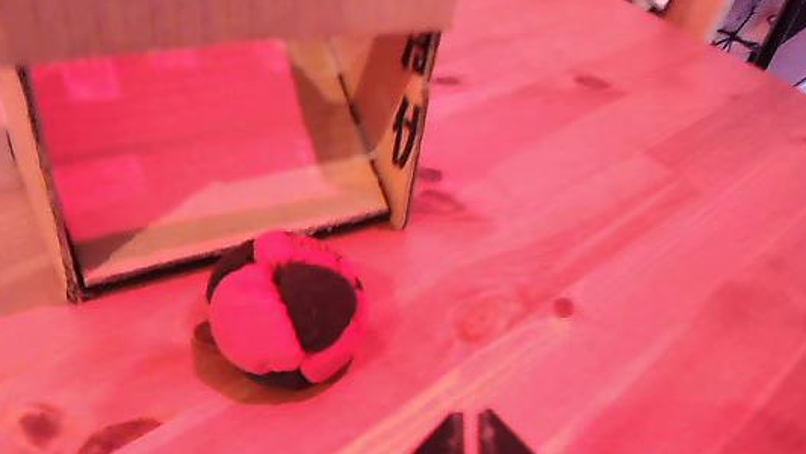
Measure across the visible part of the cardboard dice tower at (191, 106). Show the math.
Real span ~ 15.3 cm
Opposite edges: (3, 106), (425, 106)
Span in the image = 425 - 3 = 422 px
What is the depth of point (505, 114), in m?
0.434
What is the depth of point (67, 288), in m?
0.263
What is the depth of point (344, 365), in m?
0.262
